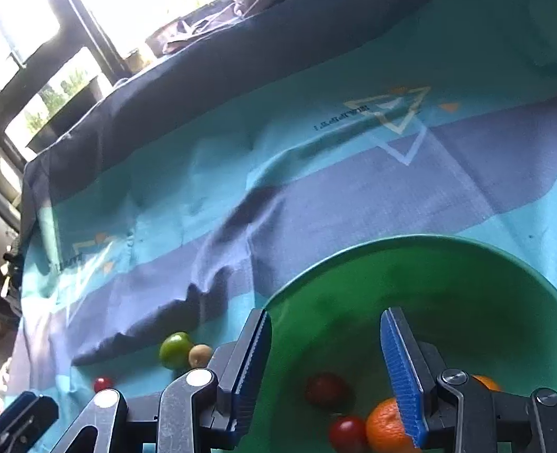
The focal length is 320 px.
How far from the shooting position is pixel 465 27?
38.1 centimetres

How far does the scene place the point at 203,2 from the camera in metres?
1.026

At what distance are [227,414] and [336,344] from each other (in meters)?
0.179

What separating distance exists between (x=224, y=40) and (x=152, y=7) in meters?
0.824

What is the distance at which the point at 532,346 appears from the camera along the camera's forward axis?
0.141 m

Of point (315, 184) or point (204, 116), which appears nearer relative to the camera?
point (315, 184)

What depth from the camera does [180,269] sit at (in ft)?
1.337

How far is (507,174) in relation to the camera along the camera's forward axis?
272 millimetres

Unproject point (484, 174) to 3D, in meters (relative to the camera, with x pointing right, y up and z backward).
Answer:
(0.211, 0.056, -0.285)

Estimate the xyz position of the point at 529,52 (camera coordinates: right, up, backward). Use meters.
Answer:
(0.370, 0.275, -0.330)

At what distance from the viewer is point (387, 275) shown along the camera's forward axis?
0.213m

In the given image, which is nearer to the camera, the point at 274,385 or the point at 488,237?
the point at 274,385

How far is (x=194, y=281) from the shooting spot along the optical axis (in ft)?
1.064

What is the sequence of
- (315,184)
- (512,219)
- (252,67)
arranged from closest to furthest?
(512,219) < (315,184) < (252,67)

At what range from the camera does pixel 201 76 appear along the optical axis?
53.8 cm

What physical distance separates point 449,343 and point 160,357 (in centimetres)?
27.1

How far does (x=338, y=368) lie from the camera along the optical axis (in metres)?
0.225

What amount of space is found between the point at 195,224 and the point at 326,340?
0.285 metres

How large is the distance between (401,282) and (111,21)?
54.29 inches

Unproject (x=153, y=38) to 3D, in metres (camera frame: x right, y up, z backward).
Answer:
(-0.535, 0.754, -1.093)

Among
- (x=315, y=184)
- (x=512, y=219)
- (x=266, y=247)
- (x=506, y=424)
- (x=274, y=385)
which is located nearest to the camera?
(x=506, y=424)

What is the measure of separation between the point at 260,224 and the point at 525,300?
0.280 meters

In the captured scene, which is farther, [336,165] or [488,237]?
[336,165]
